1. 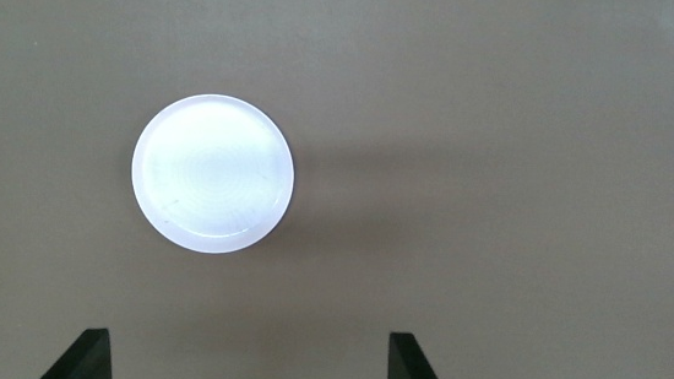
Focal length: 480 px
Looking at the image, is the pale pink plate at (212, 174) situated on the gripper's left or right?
left
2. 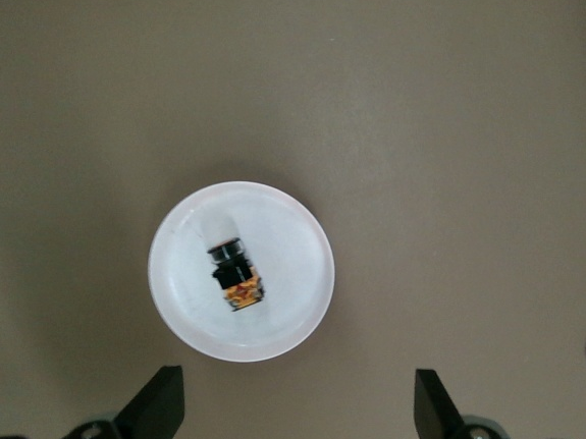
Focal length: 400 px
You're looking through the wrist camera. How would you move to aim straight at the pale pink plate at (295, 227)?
0.8 inches left, 1.6 inches up
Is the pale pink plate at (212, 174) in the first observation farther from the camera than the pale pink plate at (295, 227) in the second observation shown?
yep
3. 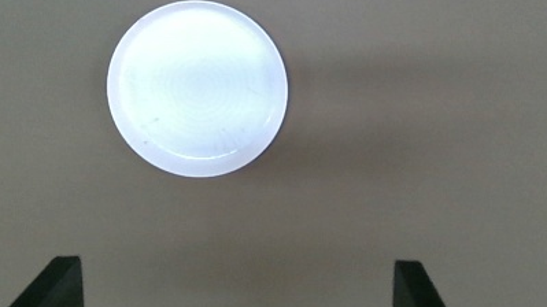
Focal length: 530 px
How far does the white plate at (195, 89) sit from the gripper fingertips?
about 15.7 inches
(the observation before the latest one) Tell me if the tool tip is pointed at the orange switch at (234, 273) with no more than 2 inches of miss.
nope
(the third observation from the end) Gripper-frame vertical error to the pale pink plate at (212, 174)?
0.4 inches up
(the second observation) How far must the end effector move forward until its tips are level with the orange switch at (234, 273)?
about 8.5 inches
